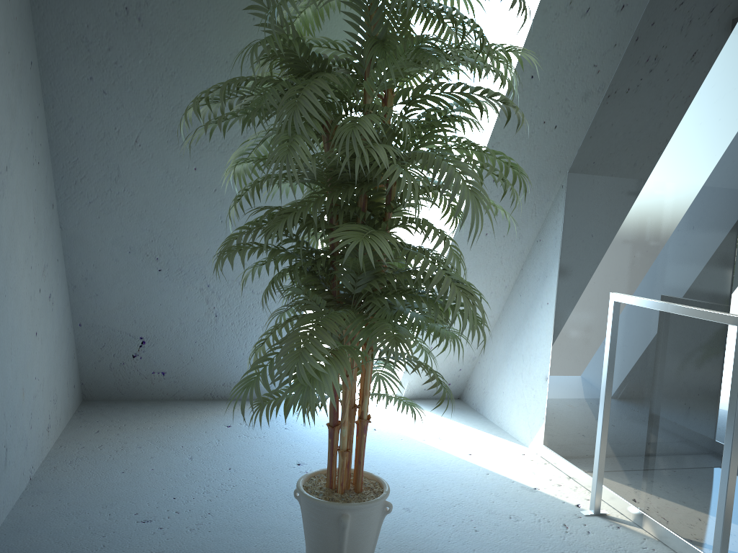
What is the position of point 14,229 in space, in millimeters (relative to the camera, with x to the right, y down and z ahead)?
(-1154, -154, 2082)

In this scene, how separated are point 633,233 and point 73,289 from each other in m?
2.47

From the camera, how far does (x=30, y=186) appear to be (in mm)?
2247

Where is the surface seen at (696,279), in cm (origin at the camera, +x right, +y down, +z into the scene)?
(111, 1, 217)

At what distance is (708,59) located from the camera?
7.12 feet

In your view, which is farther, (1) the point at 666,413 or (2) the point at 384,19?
(1) the point at 666,413

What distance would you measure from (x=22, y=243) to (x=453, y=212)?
4.81 ft

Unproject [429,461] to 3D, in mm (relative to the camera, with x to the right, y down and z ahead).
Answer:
(275, 846, 2925)

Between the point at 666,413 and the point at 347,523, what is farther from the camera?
the point at 666,413

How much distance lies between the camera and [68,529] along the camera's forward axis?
6.83ft

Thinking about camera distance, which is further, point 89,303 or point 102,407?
point 102,407

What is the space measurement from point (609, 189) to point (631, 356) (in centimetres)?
70

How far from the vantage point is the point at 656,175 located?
2392 millimetres

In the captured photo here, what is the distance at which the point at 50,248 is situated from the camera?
8.50 ft

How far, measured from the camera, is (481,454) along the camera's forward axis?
3.06 metres

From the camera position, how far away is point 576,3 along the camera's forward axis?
8.01ft

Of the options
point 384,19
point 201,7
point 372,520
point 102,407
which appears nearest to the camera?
point 384,19

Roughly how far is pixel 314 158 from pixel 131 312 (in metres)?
1.97

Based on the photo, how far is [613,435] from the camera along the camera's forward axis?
256cm

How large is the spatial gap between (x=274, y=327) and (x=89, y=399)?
2.00 meters

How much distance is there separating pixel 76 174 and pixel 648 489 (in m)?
2.53

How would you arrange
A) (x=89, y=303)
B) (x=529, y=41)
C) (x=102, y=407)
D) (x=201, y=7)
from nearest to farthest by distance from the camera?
1. (x=201, y=7)
2. (x=529, y=41)
3. (x=89, y=303)
4. (x=102, y=407)

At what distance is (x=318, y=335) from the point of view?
1.51 metres
